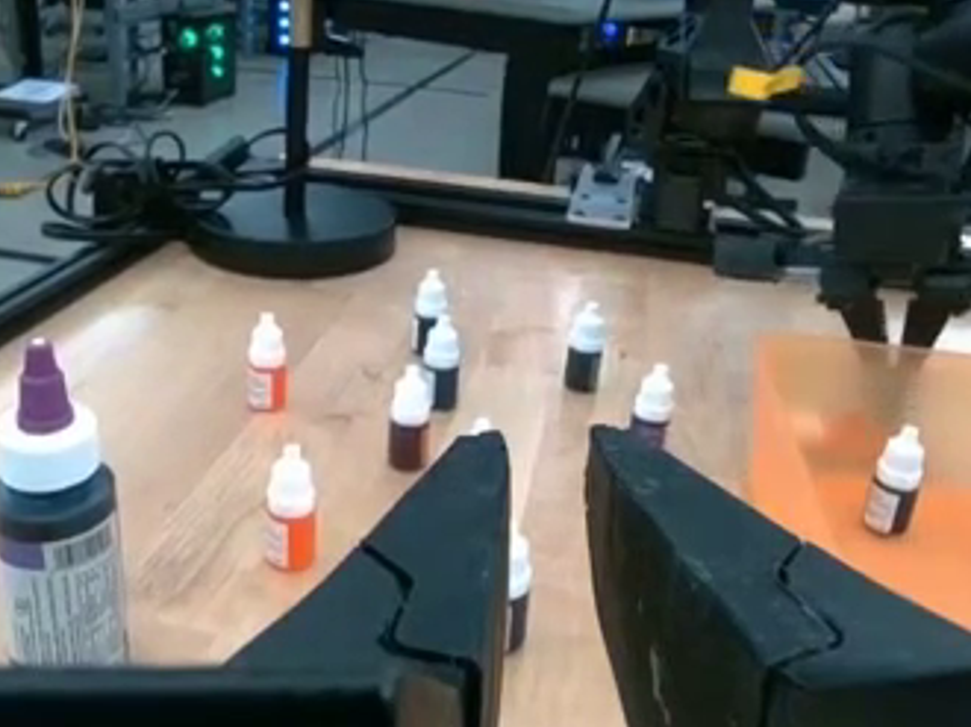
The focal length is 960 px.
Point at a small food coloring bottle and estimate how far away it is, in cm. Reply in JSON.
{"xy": [295, 493], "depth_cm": 36.0}
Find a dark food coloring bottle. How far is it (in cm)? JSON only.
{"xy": [413, 389], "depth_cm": 42.4}
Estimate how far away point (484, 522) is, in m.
0.08
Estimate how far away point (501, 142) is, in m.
1.21
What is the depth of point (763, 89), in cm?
63.9
